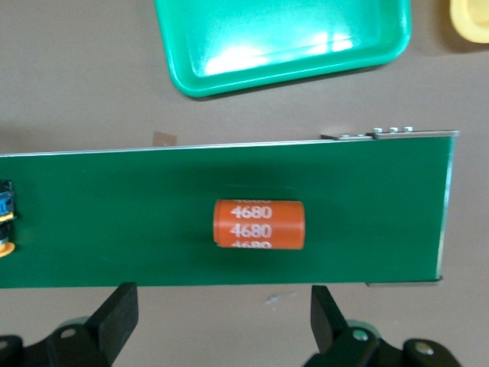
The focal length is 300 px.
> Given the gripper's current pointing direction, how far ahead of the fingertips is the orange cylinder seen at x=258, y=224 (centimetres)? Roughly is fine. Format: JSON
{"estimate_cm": 10}
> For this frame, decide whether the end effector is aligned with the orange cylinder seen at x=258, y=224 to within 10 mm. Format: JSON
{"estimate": false}
